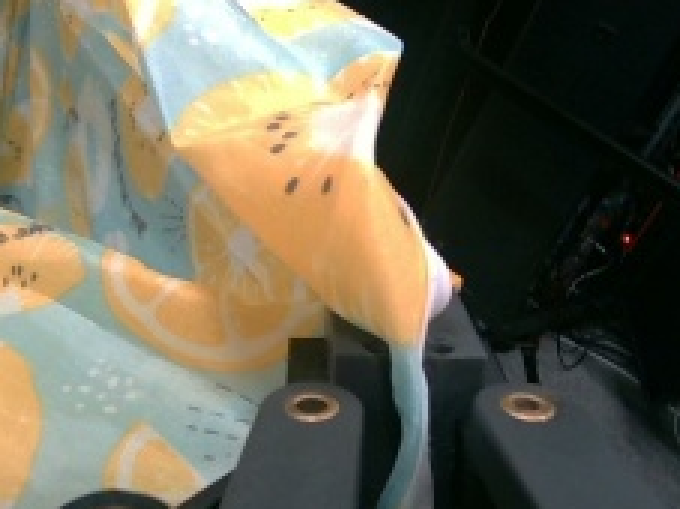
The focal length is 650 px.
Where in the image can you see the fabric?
(319, 205)

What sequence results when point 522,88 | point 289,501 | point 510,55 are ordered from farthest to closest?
point 510,55 > point 522,88 > point 289,501

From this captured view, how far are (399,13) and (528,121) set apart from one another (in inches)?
16.05

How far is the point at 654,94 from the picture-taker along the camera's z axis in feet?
5.28

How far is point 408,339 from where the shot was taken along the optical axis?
0.271ft

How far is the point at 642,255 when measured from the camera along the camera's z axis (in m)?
2.04

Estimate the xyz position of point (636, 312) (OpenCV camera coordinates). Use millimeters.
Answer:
(894, 177, 1985)

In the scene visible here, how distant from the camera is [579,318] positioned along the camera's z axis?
2097mm

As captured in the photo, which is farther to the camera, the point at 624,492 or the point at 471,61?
the point at 471,61

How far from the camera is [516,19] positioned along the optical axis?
1.56 m

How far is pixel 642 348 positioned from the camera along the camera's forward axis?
1.89 m

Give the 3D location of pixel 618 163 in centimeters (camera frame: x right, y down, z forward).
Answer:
(49.0, -16.1, 116.1)

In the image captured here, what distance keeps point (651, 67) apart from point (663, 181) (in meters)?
0.47

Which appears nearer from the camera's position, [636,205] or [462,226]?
[462,226]

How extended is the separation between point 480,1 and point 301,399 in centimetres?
153.6

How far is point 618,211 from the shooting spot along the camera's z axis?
2011mm

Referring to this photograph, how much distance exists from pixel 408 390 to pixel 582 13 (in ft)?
5.32

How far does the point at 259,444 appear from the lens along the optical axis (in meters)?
0.07
